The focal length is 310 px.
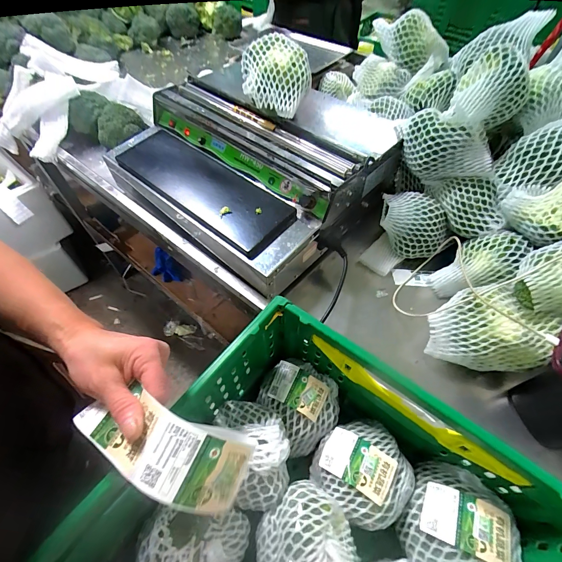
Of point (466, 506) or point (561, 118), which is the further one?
point (561, 118)

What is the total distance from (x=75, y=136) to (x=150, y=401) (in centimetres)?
85.1

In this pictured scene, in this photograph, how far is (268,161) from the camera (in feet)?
1.824

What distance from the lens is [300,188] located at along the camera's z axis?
54.9 cm

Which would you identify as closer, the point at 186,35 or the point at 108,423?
the point at 108,423

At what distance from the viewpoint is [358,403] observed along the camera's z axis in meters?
0.475

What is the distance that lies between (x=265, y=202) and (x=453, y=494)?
0.494 metres

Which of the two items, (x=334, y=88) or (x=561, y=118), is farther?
(x=334, y=88)

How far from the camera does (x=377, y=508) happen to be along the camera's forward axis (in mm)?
364

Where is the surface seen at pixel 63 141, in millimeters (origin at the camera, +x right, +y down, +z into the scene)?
(-536, -344, 756)

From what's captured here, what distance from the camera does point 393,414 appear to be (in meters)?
0.410

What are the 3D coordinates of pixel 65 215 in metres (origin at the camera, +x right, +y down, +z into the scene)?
(-0.871, -0.263, 1.240)

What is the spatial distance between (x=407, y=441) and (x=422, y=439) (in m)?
0.032

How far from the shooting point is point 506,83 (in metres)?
0.497

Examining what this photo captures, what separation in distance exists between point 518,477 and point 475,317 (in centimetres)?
20.7

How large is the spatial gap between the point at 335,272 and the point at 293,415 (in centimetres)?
38.2

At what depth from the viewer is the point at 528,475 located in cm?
30.1

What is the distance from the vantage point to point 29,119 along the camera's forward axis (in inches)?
29.19

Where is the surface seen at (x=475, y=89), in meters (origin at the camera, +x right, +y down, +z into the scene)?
(0.320, -0.315, 0.506)

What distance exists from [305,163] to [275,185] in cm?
6.8

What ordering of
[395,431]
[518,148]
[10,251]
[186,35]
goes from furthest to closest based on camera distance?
1. [186,35]
2. [518,148]
3. [395,431]
4. [10,251]

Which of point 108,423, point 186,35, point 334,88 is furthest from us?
point 186,35

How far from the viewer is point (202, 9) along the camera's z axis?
108.5 cm
